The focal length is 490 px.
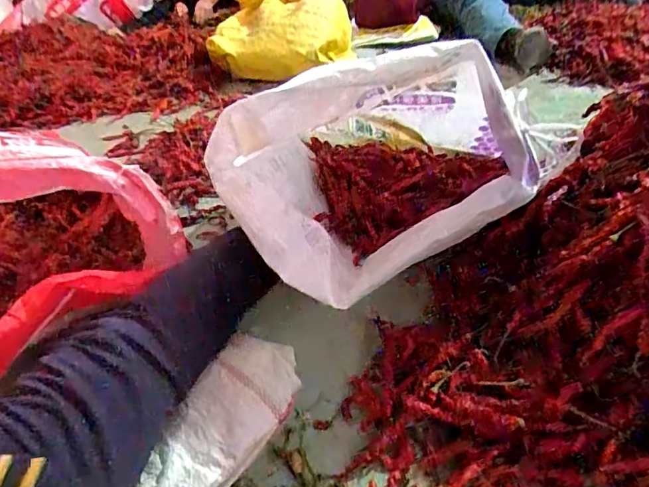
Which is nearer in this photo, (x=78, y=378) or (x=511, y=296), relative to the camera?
(x=78, y=378)

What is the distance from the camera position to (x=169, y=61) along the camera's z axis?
180.2cm

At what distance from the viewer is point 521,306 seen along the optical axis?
570 millimetres

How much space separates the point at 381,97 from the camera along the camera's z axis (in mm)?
700

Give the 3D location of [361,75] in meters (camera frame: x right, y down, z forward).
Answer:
(0.041, -0.183, 0.536)

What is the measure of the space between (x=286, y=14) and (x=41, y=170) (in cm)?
110.2

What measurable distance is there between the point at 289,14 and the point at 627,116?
3.708ft

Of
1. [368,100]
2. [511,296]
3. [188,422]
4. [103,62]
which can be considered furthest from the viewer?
[103,62]

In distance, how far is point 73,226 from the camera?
774 millimetres

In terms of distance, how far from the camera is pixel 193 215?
3.159 feet

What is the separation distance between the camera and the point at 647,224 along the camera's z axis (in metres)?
0.496

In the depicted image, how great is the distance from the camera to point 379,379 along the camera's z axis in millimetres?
602

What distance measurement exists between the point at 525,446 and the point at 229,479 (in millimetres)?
303

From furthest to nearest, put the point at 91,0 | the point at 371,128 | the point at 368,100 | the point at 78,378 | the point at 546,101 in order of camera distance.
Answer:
1. the point at 91,0
2. the point at 546,101
3. the point at 371,128
4. the point at 368,100
5. the point at 78,378

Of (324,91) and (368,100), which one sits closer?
(324,91)

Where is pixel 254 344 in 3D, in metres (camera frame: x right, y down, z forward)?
(-0.087, 0.126, 0.613)

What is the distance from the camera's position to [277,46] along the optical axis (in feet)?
5.324

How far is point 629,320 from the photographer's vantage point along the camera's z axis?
1.634 feet

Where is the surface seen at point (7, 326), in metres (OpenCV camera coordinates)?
(-0.347, 0.091, 0.538)

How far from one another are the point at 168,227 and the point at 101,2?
6.274 ft

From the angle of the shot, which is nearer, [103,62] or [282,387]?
[282,387]

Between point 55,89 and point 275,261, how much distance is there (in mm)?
1343

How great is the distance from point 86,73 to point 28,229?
113.4cm
